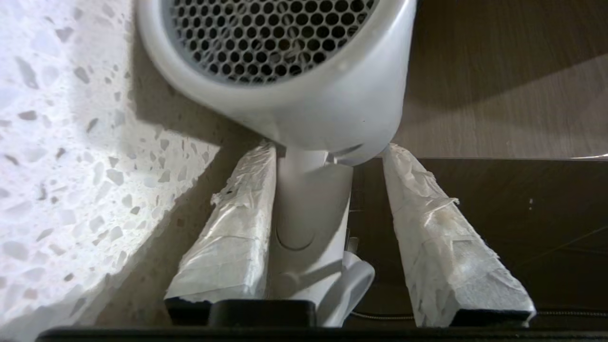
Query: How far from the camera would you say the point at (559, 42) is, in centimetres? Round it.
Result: 23
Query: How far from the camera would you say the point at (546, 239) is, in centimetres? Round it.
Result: 33
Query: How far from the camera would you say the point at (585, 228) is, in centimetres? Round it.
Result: 29
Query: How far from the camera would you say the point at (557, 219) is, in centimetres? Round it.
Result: 29
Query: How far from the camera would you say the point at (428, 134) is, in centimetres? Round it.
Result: 23
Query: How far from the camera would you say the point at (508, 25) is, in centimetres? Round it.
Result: 25
